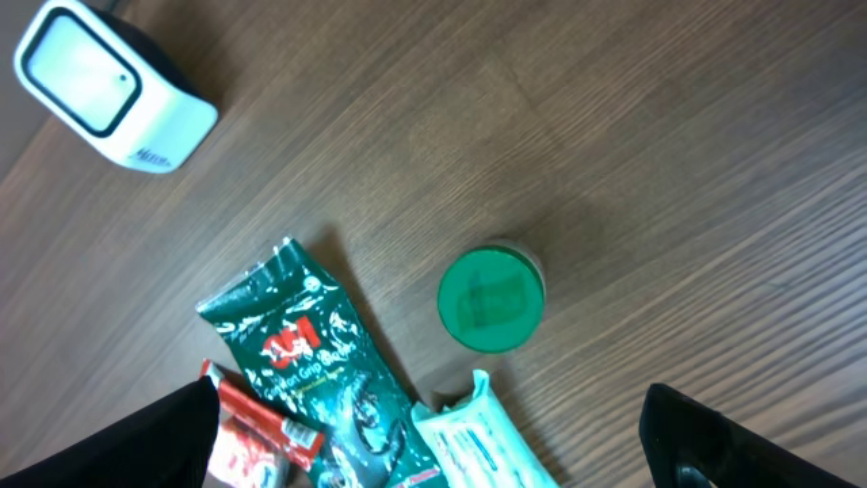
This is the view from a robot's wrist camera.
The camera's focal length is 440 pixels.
Q1. xyz of the green lid relative to the camera, in cm, axes x right, y down, z forward.
A1. [3.9, 2.7, 27.0]

Q2. What would the coordinates of the packet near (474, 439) be in the camera's reference frame (x right, y down, z forward), in cm?
A2. [3.5, 15.0, 33.3]

Q3. In cm, what is the displacement from the camera's optical center to the printed barcode? Use the axes x right, y down, z forward.
A3. [-11.4, 16.7, 38.5]

